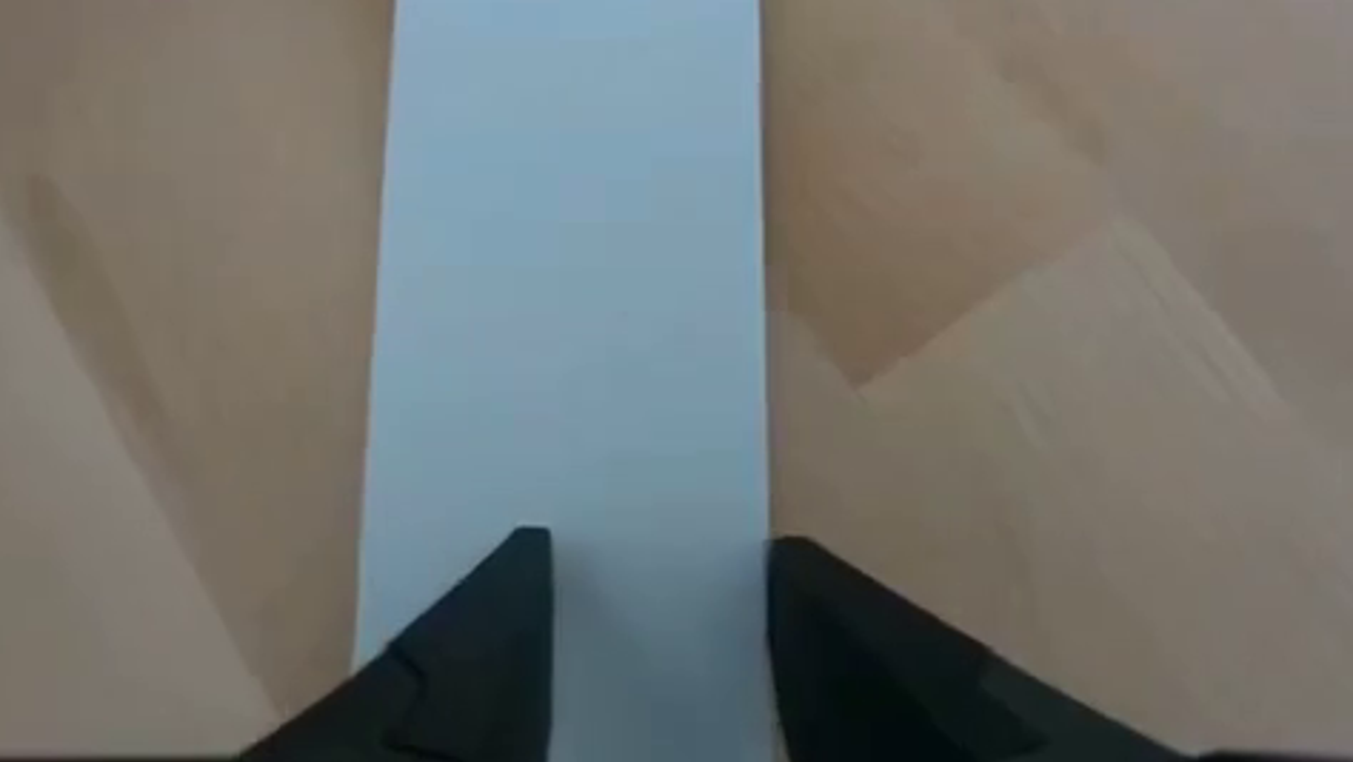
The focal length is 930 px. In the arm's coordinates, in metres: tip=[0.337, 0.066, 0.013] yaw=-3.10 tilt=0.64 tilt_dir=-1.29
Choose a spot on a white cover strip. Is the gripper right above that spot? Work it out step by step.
White cover strip: at (569, 415)
Where the gripper would land: (653, 576)
Gap right in the picture: about -0.010 m
Gap up in the picture: about 0.019 m
Picture right, in the arm's axes = (cos(yaw), sin(yaw)) = (cos(-3.10), sin(-3.10)) = (-0.999, -0.042)
Picture up, in the arm's axes = (-sin(yaw), cos(yaw)) = (0.042, -0.999)
Move = gap right * picture right + gap up * picture up = -0.010 * (-0.999, -0.042) + 0.019 * (0.042, -0.999) = (0.011, -0.019) m
Target = tip + move = (0.337, 0.066) + (0.011, -0.019) = (0.348, 0.047) m
Length of the move = sqrt(0.011^2 + (-0.019)^2) = 0.022 m
Lined up (within 0.02 m)? 0.022 >= 0.02, so no
